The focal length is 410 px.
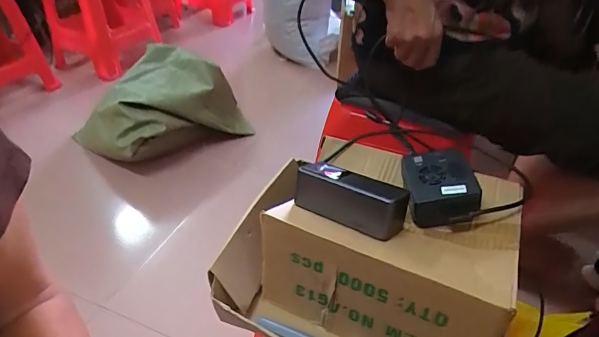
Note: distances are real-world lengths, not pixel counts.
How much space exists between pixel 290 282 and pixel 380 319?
0.369 ft

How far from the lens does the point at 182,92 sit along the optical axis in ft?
4.17

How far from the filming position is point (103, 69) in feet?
5.30

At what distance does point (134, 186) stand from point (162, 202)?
0.359 feet

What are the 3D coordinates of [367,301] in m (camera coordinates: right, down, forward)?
(0.074, 0.145, 0.445)

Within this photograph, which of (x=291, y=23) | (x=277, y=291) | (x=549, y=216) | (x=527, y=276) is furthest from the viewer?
(x=291, y=23)

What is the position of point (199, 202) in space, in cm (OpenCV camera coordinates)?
(-31.9, 10.8, 130.8)

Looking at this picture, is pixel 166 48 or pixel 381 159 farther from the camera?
pixel 166 48

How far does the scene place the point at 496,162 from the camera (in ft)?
1.78

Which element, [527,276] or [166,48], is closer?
[527,276]

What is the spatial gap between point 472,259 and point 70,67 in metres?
1.70

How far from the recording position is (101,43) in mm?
1566

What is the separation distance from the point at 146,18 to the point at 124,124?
0.78m

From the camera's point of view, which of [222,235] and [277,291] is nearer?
[277,291]

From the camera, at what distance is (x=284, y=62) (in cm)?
170.7

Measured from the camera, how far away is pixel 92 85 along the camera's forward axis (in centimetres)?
164.7

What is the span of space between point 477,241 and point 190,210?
1011 millimetres

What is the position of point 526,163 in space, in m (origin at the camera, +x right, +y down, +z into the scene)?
(0.378, -0.009, 0.681)

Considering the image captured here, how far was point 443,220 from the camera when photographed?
1.540ft

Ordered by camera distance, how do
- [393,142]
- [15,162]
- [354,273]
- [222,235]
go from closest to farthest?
[15,162], [354,273], [393,142], [222,235]

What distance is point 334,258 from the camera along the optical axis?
429 millimetres

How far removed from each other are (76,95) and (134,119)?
0.75m

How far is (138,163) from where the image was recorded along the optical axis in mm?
1242
